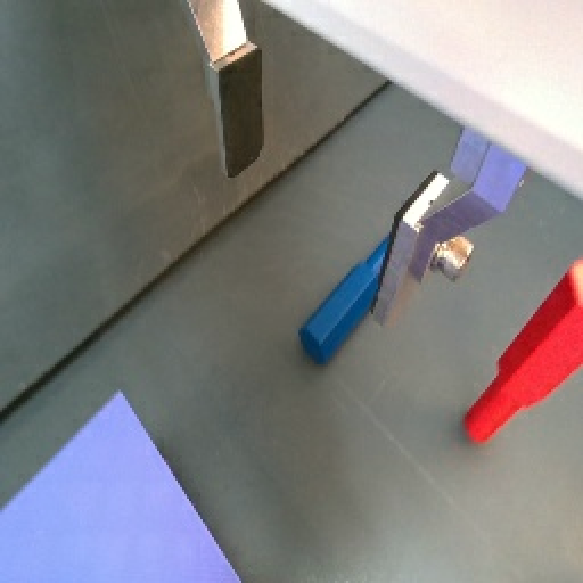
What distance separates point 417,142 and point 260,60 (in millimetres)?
212

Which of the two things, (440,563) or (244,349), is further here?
(244,349)

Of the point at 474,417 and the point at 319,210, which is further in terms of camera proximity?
the point at 319,210

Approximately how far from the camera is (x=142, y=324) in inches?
9.09

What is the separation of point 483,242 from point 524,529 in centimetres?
15.1

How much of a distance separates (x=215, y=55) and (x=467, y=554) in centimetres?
21.0

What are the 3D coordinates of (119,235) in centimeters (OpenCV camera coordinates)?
(-10.4, -2.8, 22.4)

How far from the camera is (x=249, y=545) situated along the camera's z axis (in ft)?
0.57

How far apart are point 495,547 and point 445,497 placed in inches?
1.07

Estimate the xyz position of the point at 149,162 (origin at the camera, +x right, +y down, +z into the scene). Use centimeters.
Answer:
(-8.9, -6.4, 23.2)

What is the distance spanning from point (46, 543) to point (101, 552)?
0.02 meters

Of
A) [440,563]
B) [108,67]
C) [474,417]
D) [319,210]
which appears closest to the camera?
[440,563]

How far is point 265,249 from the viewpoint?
261 mm

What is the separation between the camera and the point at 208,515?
0.593ft

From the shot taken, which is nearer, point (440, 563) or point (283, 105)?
point (440, 563)

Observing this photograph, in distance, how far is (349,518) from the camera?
18.2cm

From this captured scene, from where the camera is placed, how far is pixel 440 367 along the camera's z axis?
221 mm

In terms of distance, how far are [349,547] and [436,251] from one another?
12.3cm

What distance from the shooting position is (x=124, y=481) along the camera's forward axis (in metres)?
0.14

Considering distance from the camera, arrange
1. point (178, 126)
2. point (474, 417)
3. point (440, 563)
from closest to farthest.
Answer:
1. point (440, 563)
2. point (474, 417)
3. point (178, 126)

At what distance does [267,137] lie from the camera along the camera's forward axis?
280 millimetres

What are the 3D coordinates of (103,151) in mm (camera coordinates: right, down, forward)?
(-111, -66, 217)

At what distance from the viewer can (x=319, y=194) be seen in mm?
288
